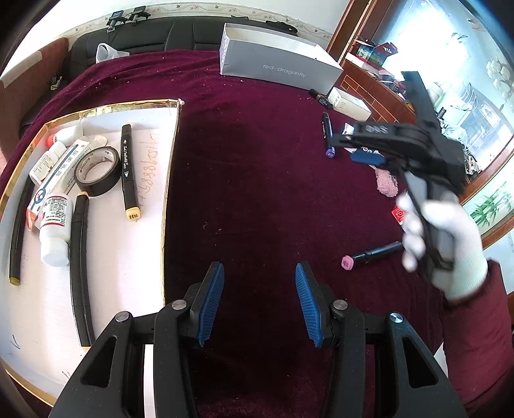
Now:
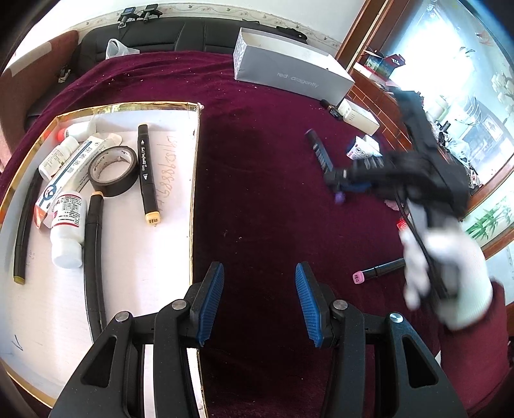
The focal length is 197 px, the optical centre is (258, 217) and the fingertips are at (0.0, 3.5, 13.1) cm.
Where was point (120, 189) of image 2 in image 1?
[104, 188]
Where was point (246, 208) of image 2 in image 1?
[228, 200]
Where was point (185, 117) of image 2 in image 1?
[167, 114]
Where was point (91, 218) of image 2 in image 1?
[77, 218]
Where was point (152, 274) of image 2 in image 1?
[132, 268]
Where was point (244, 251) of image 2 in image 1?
[226, 244]
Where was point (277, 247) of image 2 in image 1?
[262, 239]
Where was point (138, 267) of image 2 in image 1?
[120, 263]
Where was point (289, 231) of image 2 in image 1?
[276, 223]
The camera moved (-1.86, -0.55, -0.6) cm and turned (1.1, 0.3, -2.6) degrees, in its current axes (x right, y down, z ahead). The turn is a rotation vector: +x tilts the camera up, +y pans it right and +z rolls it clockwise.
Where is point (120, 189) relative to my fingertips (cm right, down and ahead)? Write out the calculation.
In image 1: (104, 188)
Lens distortion: too large to triangulate
Estimated depth ≈ 15.6 cm
Right of the camera ≈ -13.3 cm
Down from the camera ≈ -2.7 cm
Offset = (right, down, depth) - fingertips = (-13.3, -2.7, 15.6) - (0.0, 3.5, 13.1) = (-13.3, -6.2, 2.5) cm
Would the fingertips close on that exact spot? no
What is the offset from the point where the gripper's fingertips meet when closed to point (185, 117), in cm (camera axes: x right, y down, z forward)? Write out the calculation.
In image 1: (167, 114)
Lens distortion: too large to triangulate
Estimated depth ≈ 21.5 cm
Right of the camera ≈ -9.2 cm
Down from the camera ≈ -12.6 cm
Offset = (right, down, depth) - fingertips = (-9.2, -12.6, 21.5) - (0.0, 3.5, 13.1) = (-9.2, -16.1, 8.4) cm
Would the fingertips close on that exact spot? no
